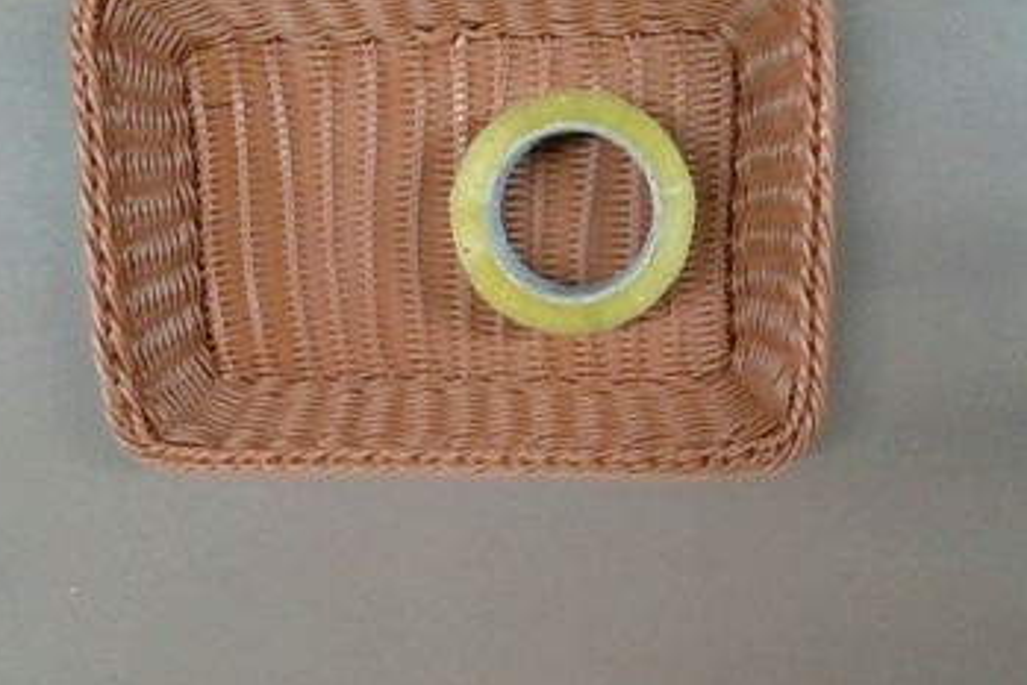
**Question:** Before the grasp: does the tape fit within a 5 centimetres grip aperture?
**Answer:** nope

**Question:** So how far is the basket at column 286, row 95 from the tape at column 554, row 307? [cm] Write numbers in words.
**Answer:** eighteen centimetres

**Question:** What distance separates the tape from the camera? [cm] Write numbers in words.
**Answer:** fifty-three centimetres

